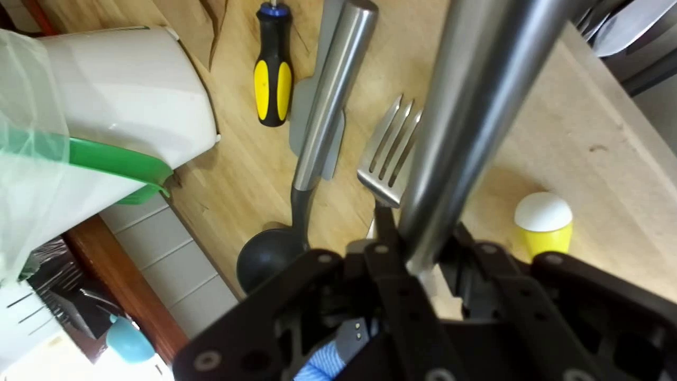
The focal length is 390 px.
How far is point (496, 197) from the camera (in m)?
0.240
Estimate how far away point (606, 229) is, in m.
0.205
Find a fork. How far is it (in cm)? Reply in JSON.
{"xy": [384, 168], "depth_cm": 27.4}
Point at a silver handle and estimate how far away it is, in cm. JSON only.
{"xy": [358, 16], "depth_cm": 22.8}
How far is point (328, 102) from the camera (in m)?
0.274
